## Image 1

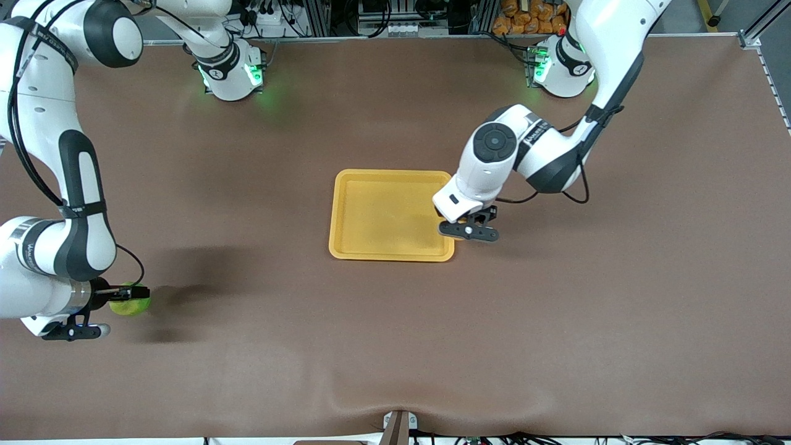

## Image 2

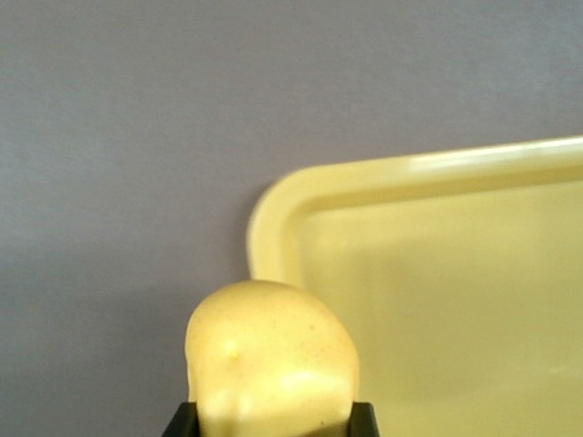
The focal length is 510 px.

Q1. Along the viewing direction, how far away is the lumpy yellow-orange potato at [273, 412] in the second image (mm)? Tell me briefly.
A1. Around 139 millimeters.

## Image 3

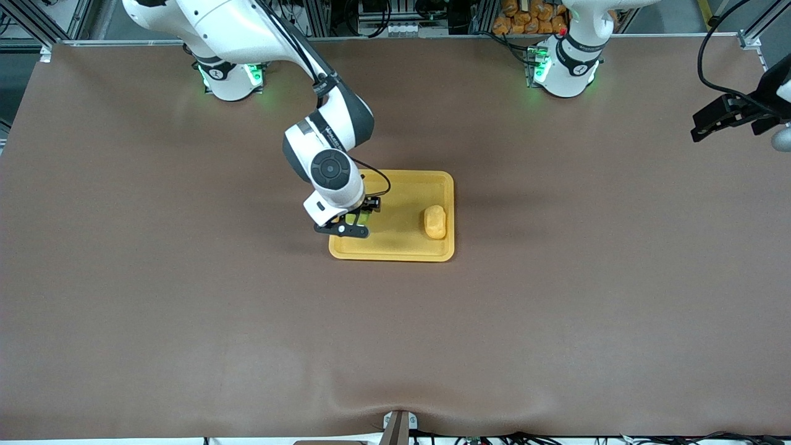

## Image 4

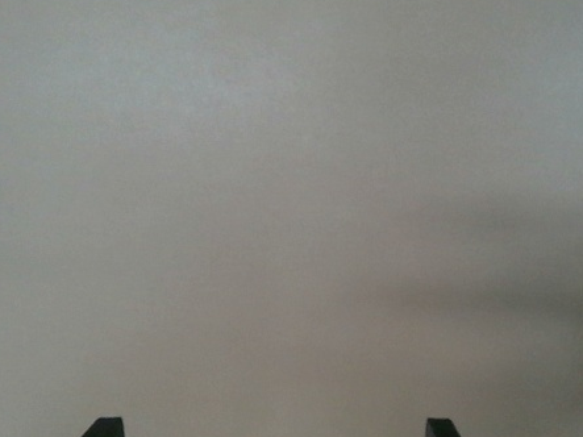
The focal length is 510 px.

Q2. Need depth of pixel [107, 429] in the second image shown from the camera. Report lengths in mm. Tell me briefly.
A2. About 287 millimeters.

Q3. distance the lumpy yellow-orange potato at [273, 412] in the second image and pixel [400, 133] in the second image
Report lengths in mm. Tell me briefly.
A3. Around 179 millimeters, point to point.

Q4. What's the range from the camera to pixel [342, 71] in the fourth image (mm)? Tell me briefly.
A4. It's 597 millimeters away.

